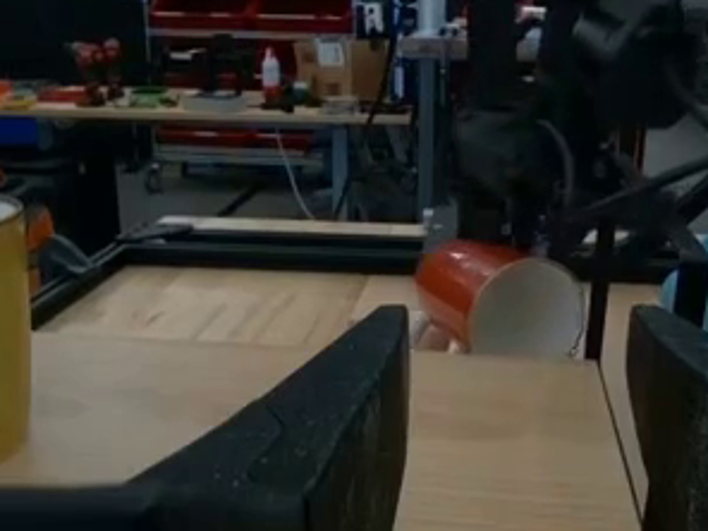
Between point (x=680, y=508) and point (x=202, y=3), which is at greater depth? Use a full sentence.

Depth comparison of point (x=680, y=508) and point (x=202, y=3): the farther is point (x=202, y=3).

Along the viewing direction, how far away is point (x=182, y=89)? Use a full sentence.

Point (x=182, y=89) lies at roughly 3.61 meters from the camera.

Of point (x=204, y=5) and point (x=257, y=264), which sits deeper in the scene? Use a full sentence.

Ranking point (x=204, y=5) and point (x=257, y=264) by depth, the farther comes out as point (x=204, y=5).

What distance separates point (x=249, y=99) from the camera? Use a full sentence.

Point (x=249, y=99) appears at a camera distance of 3.38 meters.

